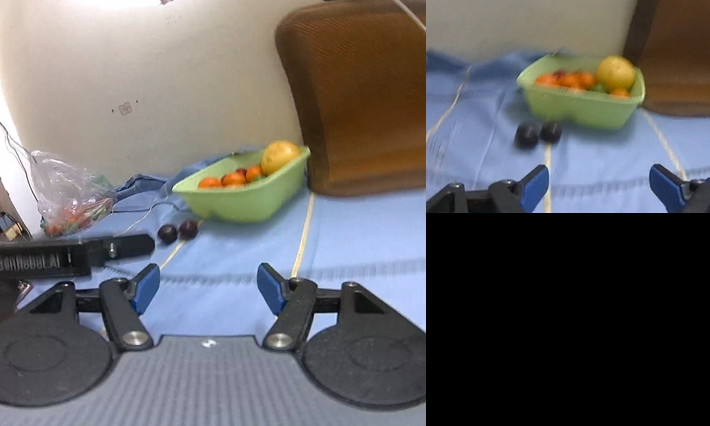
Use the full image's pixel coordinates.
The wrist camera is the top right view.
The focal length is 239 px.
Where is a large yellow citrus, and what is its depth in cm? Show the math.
Location: (615, 72)
Opposite edges: (595, 76), (635, 71)
Size in pixels = √((635 − 595)² + (76 − 71)²) = 40 px
Real size ≈ 6.4 cm
Depth = focal length × real size ÷ size in pixels = 239 × 6.4 ÷ 40 = 38.2 cm
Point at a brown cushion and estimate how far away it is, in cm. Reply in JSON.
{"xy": [695, 42], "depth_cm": 45.7}
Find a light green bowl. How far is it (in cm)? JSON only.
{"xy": [581, 107], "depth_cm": 29.9}
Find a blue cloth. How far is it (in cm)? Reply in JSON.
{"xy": [613, 150], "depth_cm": 28.2}
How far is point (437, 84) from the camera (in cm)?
33.1
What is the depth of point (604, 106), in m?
0.295
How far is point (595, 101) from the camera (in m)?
0.291
